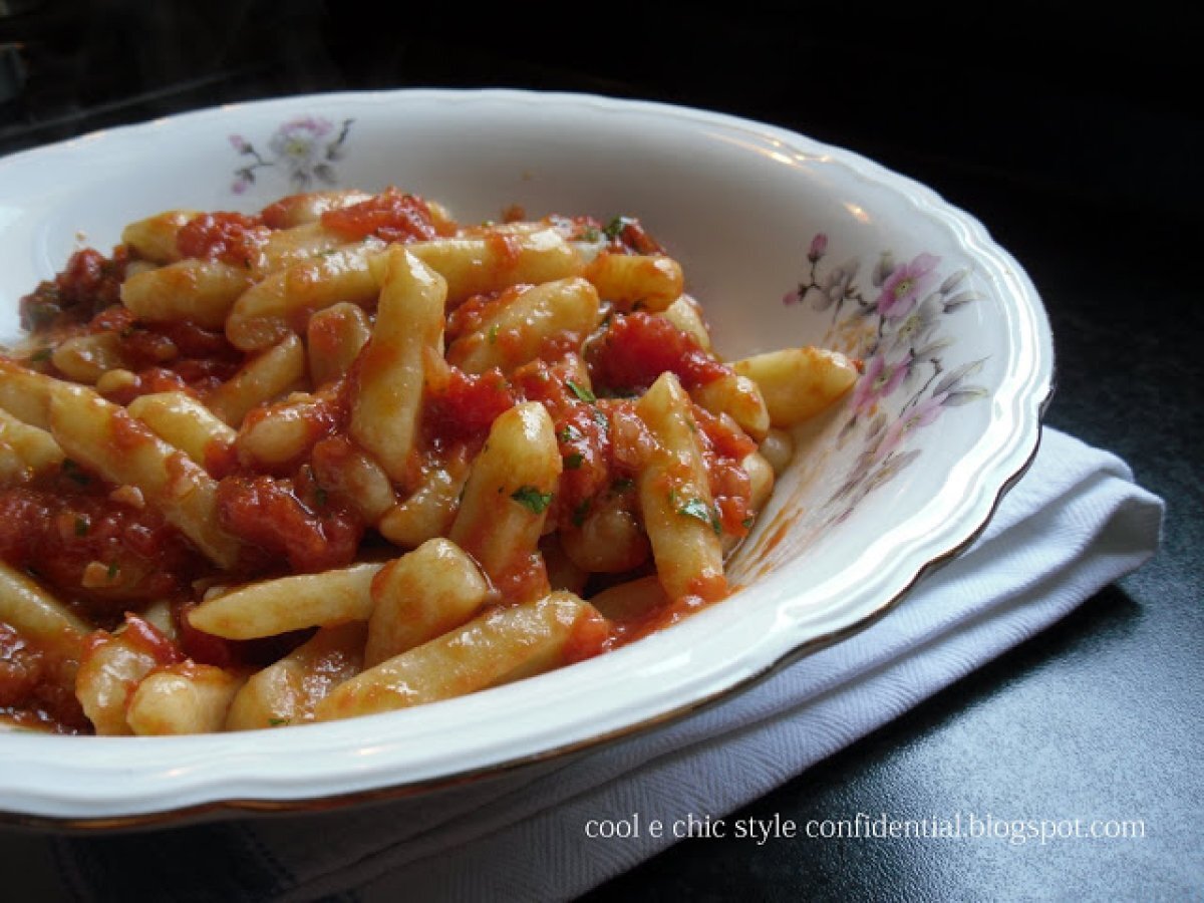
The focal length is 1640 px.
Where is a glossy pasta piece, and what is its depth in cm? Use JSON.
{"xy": [465, 657], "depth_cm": 25.6}
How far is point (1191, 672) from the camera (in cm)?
30.3
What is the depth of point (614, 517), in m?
0.288
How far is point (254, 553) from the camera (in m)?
0.286
